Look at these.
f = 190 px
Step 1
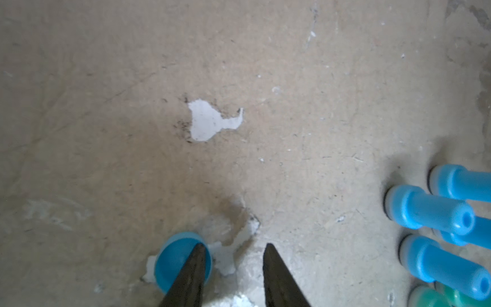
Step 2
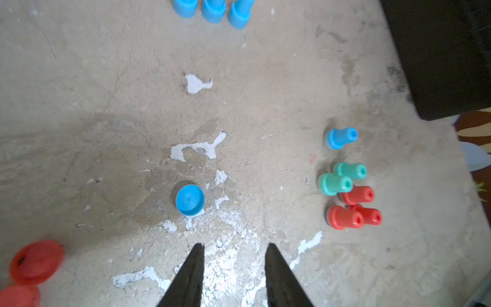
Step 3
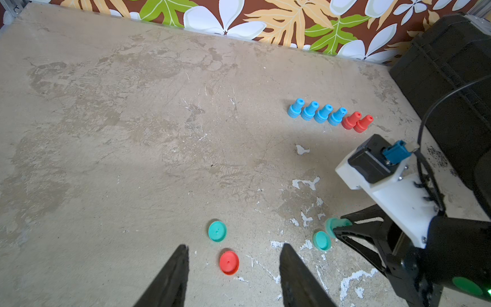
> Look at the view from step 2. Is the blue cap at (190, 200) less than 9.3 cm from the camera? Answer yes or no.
No.
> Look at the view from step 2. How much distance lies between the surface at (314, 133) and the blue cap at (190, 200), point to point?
Approx. 18.0 cm.
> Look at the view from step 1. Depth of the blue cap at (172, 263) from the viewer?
Approx. 8.9 cm.
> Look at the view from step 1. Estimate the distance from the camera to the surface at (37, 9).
Approx. 7.7 cm.
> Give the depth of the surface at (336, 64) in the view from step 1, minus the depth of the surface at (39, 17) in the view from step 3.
-23.3 cm.
